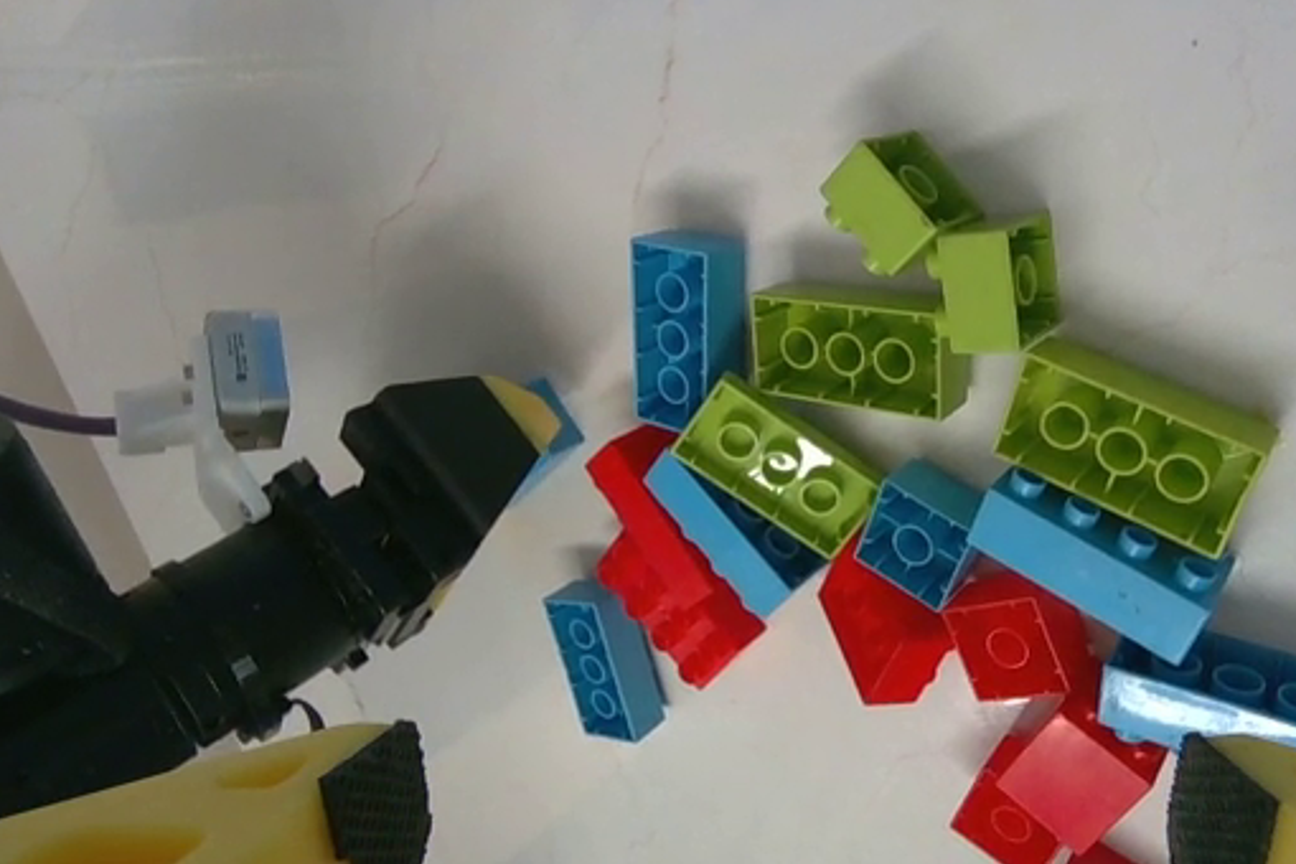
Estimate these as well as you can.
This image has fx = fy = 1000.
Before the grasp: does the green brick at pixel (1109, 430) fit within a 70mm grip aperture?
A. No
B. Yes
B
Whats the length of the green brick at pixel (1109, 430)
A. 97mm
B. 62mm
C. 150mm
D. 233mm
B
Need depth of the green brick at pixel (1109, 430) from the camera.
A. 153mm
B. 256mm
B
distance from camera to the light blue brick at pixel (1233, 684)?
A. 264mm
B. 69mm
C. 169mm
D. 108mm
A
